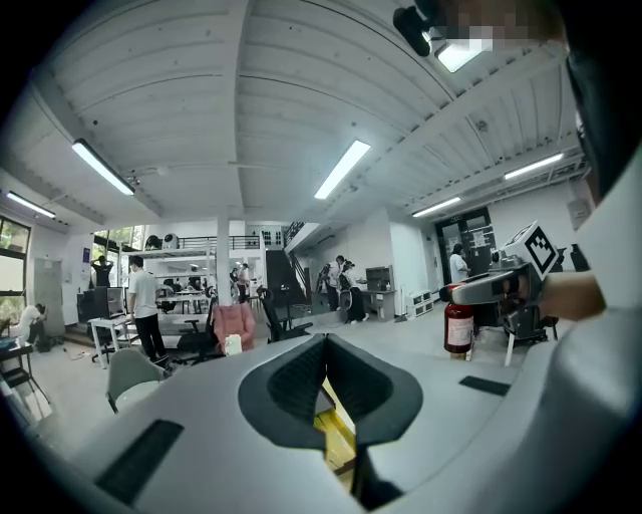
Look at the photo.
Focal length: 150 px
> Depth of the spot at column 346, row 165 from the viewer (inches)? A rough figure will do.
63 in
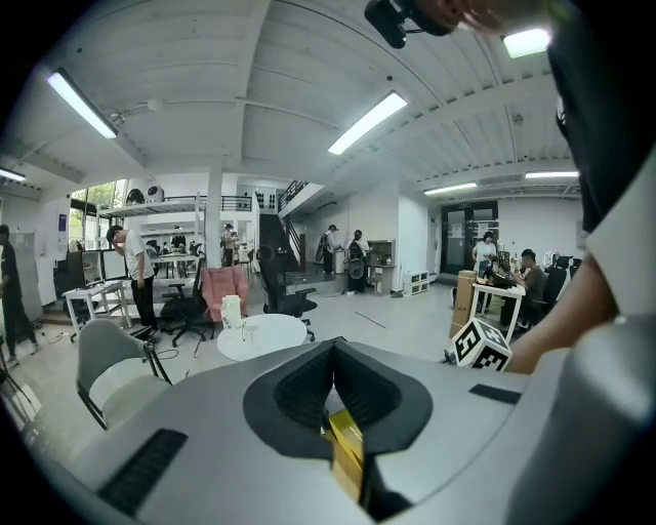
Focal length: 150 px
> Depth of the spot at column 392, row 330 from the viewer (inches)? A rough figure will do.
81 in
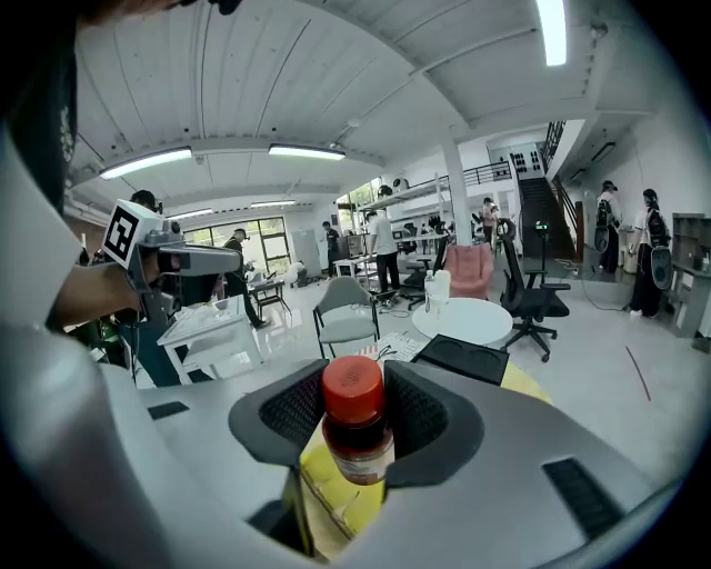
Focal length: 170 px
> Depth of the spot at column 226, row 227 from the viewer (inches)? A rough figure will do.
180 in
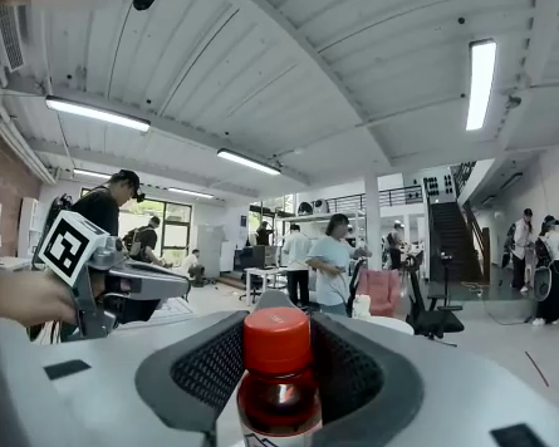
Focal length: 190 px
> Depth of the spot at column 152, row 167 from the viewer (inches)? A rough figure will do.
150 in
